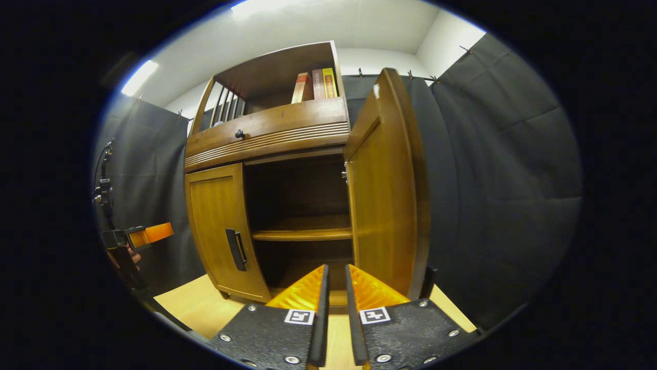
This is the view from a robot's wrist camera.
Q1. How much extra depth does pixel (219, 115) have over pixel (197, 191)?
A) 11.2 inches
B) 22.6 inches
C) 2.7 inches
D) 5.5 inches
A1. A

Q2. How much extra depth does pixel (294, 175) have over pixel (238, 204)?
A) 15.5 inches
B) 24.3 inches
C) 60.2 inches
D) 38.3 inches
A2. A

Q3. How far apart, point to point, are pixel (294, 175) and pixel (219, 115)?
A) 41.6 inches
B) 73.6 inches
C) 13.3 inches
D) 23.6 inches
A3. D

